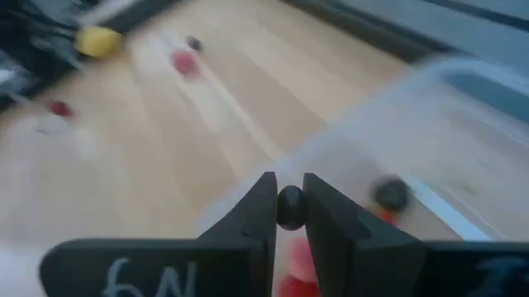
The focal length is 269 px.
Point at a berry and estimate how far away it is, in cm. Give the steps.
Pixel: (290, 205)
Opposite edges: (291, 186), (291, 230)
Span in the image = 230 - 186 = 44 px
True span ~ 1.6 cm
Depth = focal length * true span / span in the image = 269 * 1.6 / 44 = 9.8 cm
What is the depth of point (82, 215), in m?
0.263
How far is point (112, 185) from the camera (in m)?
0.274
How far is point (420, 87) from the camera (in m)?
0.230
